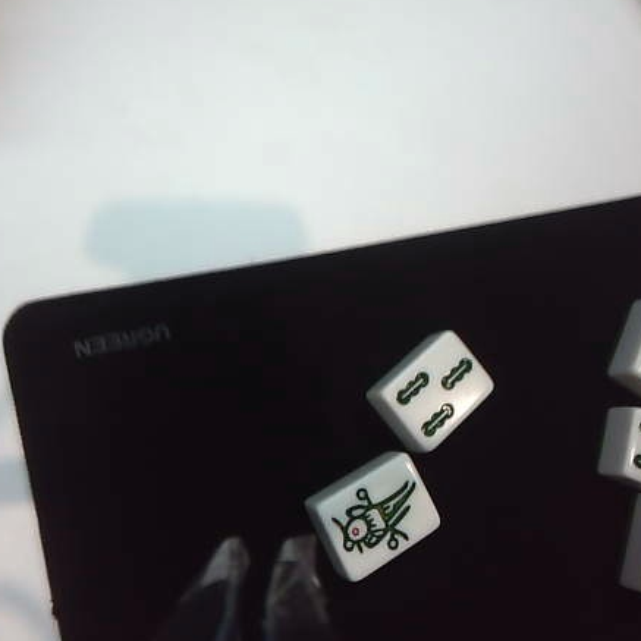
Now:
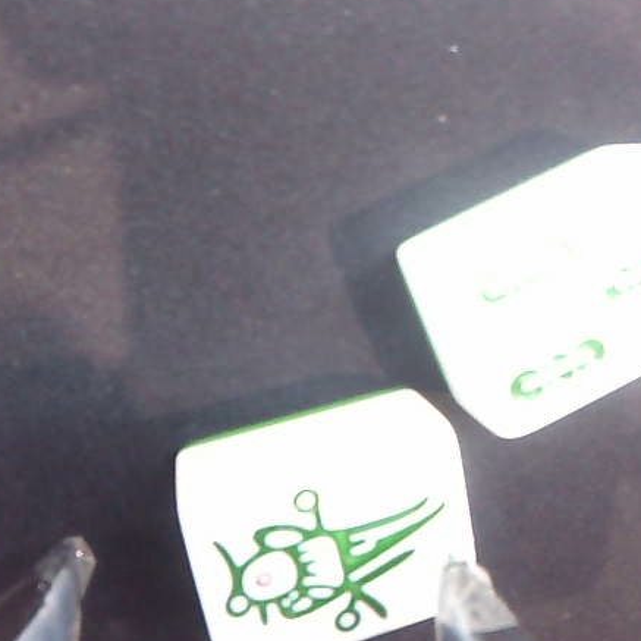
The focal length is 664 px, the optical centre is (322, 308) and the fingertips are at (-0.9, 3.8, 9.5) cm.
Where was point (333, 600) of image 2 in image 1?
[384, 535]
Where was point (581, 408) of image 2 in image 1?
[450, 434]
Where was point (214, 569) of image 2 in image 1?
[335, 530]
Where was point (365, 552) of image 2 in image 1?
[391, 510]
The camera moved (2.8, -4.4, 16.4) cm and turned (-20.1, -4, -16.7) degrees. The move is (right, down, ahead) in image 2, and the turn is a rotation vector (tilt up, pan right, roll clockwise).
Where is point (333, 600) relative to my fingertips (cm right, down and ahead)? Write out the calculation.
In image 1: (384, 535)
Lens distortion: small
Without the rotation = (384, 535) rotated by (20.1, 4, 16.7) degrees = (394, 312)
Shift in y = 312 − 600 = -288 px
Pixels from centre = 312 − 308 = 4 px
Depth = (focal length × move down − pixels from centre × move ahead) ÷ shift = (664 × (-4.4) − 4 × 16.4) ÷ (-288) = (-2921.6 − 65.6) ÷ (-288) = -2987.2 ÷ (-288) = 10.4 cm
Right of the camera = (x − centre x) × depth ÷ focal length = (333 − 322) × 10.4 ÷ 664 = 0.2 cm
Down from the camera = (y − centre y) × depth ÷ focal length = (600 − 308) × 10.4 ÷ 664 = 4.6 cm
Offset = (right, down, depth) − fingertips = (0.2, 4.6, 10.4) − (-0.9, 3.8, 9.5) = (1.1, 0.8, 0.9) cm
Would the fingertips close on that exact spot? maybe
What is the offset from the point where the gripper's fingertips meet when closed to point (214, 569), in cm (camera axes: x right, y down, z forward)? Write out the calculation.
In image 1: (335, 530)
Lens distortion: small
Without the rotation = (335, 530) rotated by (20.1, 4, 16.7) degrees = (351, 294)
Shift in y = 294 − 569 = -275 px
Pixels from centre = 294 − 308 = -14 px
Depth = (focal length × move down − pixels from centre × move ahead) ÷ shift = (664 × (-4.4) − (-14) × 16.4) ÷ (-275) = (-2921.6 − (-229.6)) ÷ (-275) = -2692 ÷ (-275) = 9.8 cm
Right of the camera = (x − centre x) × depth ÷ focal length = (214 − 322) × 9.8 ÷ 664 = -1.6 cm
Down from the camera = (y − centre y) × depth ÷ focal length = (569 − 308) × 9.8 ÷ 664 = 3.9 cm
Offset = (right, down, depth) − fingertips = (-1.6, 3.9, 9.8) − (-0.9, 3.8, 9.5) = (-0.7, 0.1, 0.3) cm
Would the fingertips close on that exact spot? yes
